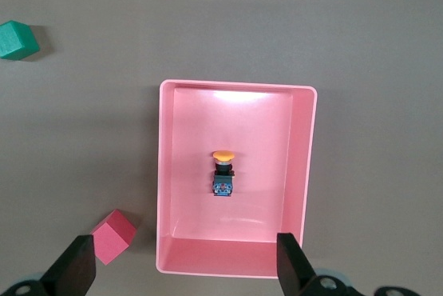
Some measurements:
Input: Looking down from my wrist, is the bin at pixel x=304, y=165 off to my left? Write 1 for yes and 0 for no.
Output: 0
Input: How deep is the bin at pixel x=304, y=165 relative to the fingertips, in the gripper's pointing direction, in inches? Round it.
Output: 13in
